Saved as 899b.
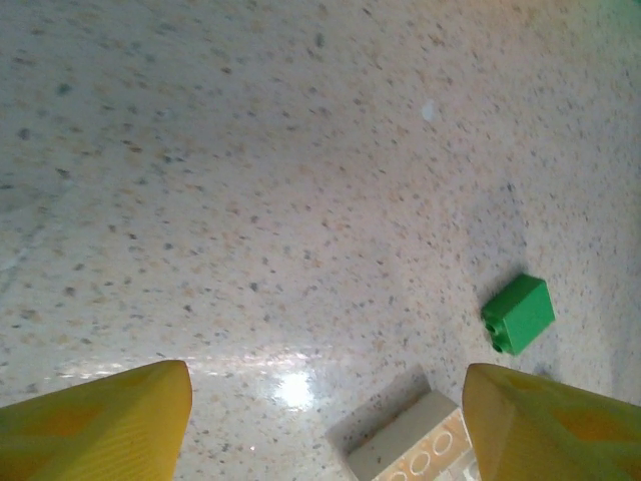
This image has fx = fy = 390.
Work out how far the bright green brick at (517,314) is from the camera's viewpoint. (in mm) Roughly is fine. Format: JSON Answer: {"estimate_mm": 223}
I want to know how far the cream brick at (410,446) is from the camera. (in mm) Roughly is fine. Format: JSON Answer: {"estimate_mm": 193}
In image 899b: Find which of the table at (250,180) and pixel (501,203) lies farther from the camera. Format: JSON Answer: {"estimate": "pixel (501,203)"}
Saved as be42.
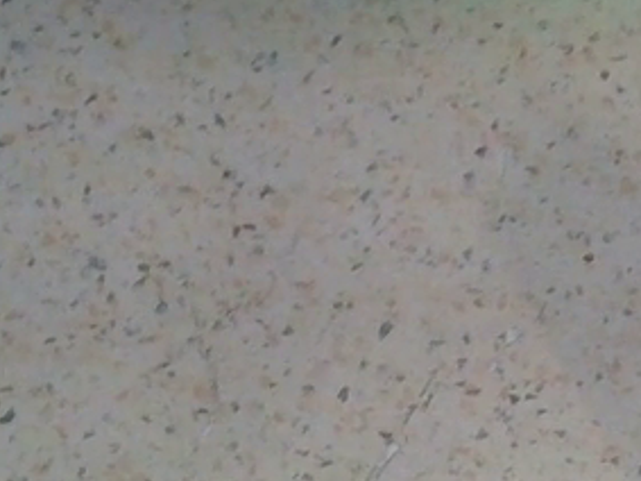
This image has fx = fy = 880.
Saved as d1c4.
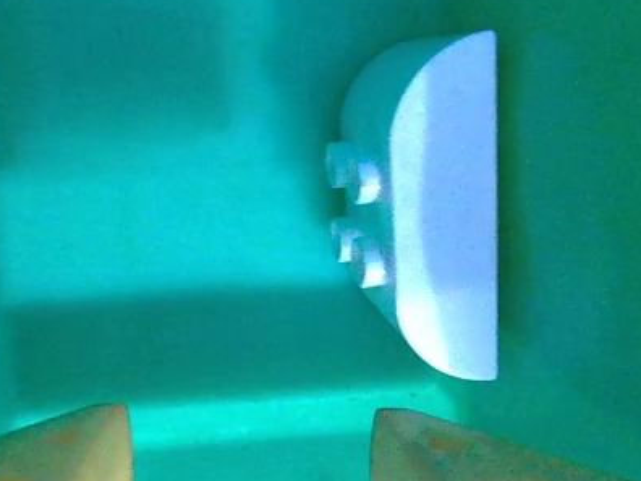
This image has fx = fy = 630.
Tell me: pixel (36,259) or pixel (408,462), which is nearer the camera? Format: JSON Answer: {"estimate": "pixel (408,462)"}
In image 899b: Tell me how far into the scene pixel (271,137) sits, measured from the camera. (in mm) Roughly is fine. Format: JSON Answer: {"estimate_mm": 158}
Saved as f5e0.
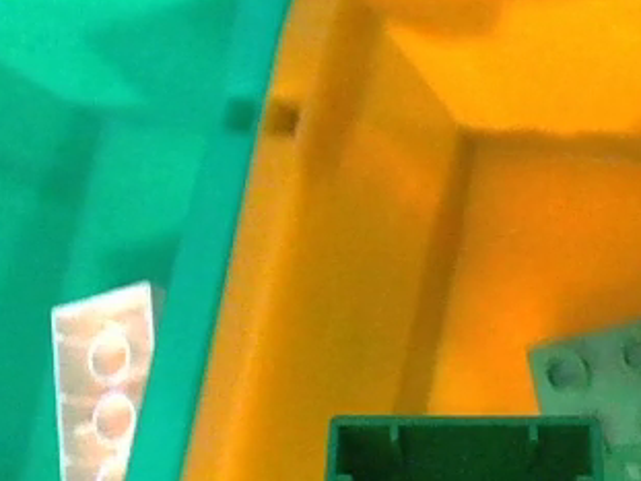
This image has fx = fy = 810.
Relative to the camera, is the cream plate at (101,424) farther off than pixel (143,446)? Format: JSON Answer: {"estimate": true}
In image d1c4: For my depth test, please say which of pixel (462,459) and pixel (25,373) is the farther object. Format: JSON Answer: {"estimate": "pixel (25,373)"}
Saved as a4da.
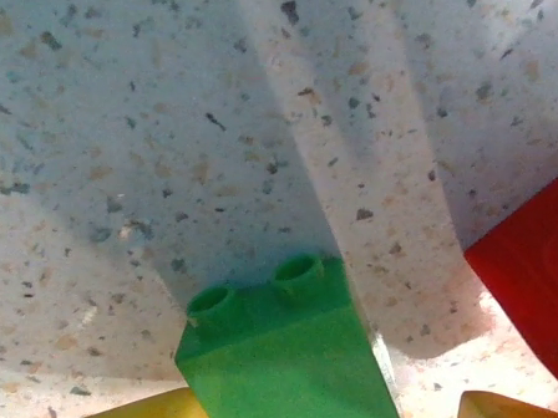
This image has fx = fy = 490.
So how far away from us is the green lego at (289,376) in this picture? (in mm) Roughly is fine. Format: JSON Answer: {"estimate_mm": 80}
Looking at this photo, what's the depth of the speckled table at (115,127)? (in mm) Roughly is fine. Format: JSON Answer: {"estimate_mm": 83}
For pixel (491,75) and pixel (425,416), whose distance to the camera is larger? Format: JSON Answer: {"estimate": "pixel (425,416)"}
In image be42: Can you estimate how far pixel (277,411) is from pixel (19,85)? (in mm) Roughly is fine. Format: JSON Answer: {"estimate_mm": 97}
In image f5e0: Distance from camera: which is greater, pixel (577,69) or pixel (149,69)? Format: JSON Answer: {"estimate": "pixel (149,69)"}
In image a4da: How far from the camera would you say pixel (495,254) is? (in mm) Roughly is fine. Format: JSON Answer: {"estimate_mm": 83}
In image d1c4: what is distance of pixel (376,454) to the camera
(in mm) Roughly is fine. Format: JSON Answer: {"estimate_mm": 92}
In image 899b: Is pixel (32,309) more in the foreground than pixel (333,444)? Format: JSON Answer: {"estimate": true}
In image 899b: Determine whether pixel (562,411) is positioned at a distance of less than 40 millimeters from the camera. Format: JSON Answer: {"estimate": false}
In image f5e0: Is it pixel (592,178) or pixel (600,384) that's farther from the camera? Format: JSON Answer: {"estimate": "pixel (592,178)"}
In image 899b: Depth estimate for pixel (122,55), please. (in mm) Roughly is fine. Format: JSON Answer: {"estimate_mm": 130}
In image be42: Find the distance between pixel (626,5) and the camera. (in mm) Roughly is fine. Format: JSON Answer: {"estimate_mm": 215}
